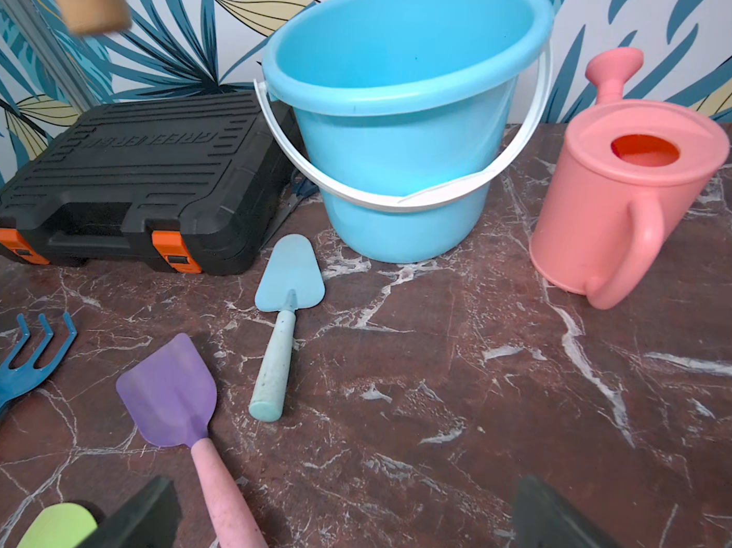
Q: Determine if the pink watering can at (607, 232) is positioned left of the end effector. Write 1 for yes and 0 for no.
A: 0
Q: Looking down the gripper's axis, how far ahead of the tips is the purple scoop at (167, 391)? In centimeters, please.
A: 18.5 cm.
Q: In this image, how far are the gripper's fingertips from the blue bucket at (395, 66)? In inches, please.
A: 15.7 in.
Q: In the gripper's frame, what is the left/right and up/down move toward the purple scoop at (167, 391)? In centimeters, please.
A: Left by 16.3 cm / down by 12.9 cm.
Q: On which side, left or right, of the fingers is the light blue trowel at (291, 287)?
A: Left.
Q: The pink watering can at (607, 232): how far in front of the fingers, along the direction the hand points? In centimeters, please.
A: 19.5 cm.
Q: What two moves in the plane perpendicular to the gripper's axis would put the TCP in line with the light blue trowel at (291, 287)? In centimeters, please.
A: Left by 5.7 cm / down by 6.9 cm.
